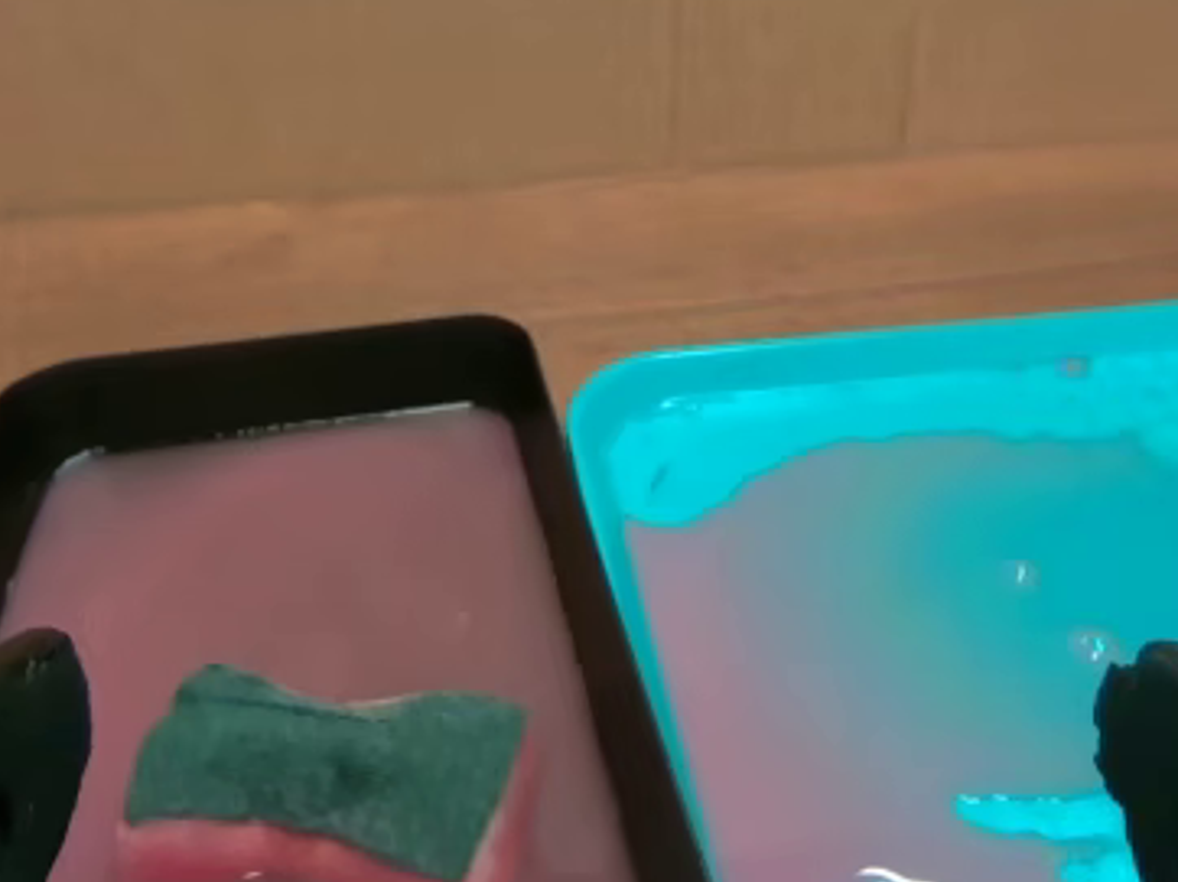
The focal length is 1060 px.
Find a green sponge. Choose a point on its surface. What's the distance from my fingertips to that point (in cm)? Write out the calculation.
Where the fingertips would meet: pixel (592, 689), depth ≈ 9.5 cm
Green sponge: pixel (379, 779), depth ≈ 24.7 cm
Forward = object depth - fingertip depth = 24.7 - 9.5 = 15.2 cm
Right of the fingertips ≈ -5.1 cm
Down from the fingertips ≈ 7.5 cm
Total distance = √(forward² + right² + down²) = √(15.2² + (-5.1)² + 7.5²) = 17.7 cm
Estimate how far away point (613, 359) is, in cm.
45.7
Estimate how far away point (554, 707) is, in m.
0.292
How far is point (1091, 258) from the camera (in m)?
0.539
